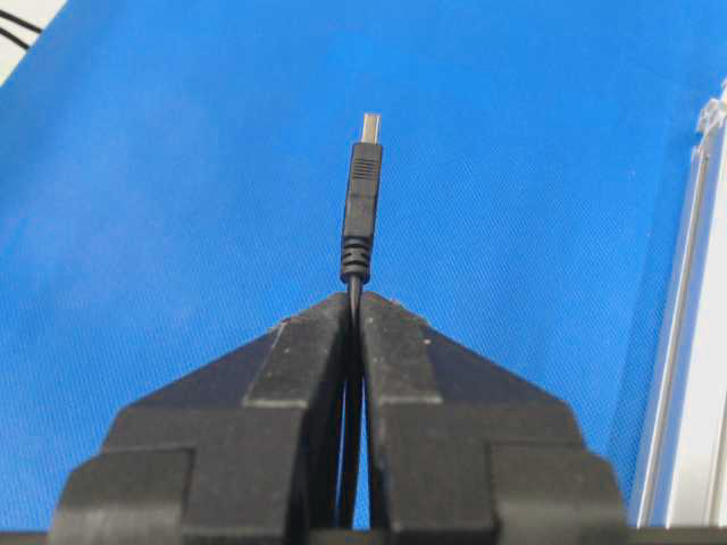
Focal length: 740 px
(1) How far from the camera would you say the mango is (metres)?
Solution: This image doesn't seem to have a mango in it.
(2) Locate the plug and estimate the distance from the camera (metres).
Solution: 361,193, 0.162 m
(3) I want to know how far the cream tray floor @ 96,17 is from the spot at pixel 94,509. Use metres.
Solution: I don't see any cream tray floor in this image.
